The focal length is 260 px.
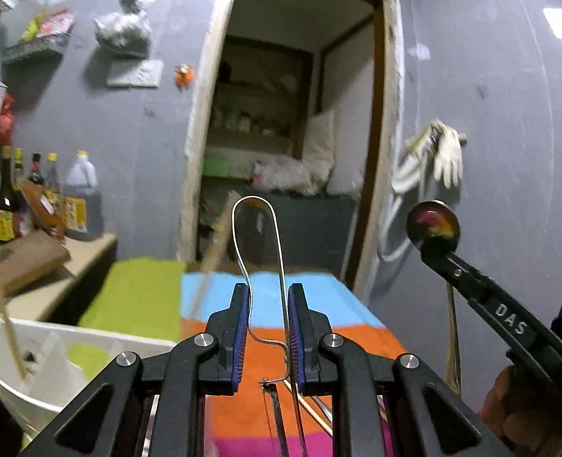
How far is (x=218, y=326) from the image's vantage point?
0.284 feet

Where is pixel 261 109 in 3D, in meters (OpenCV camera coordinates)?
(-0.151, -0.984, 1.956)

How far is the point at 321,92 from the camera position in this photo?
1819 mm

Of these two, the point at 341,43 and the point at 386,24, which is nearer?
the point at 386,24

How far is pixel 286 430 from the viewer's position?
7.93 inches

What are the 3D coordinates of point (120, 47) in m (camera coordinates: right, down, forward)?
(-0.446, -0.516, 0.477)

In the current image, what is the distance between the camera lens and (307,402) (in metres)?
0.246

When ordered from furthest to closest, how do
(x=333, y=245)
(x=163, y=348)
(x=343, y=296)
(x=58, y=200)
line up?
(x=333, y=245), (x=58, y=200), (x=343, y=296), (x=163, y=348)

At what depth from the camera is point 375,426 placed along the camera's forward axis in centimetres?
4.3

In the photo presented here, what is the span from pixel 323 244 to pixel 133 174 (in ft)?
3.251

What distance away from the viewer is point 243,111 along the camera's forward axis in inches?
75.42

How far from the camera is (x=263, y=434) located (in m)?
0.193

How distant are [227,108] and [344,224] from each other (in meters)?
1.307

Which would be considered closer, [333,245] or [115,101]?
[115,101]

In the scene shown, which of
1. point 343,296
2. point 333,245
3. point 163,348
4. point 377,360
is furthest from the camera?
point 333,245

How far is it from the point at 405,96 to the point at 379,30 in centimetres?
37.0

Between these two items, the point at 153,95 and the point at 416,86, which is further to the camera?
the point at 416,86

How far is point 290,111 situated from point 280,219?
1243 mm

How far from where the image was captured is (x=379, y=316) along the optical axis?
3.466 feet

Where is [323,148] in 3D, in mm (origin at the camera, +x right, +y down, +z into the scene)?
(291, -545, 1663)

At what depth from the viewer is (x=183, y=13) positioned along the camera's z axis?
21.81 inches

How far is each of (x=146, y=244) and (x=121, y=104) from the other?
0.446 meters

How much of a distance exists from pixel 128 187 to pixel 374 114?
3.213 feet
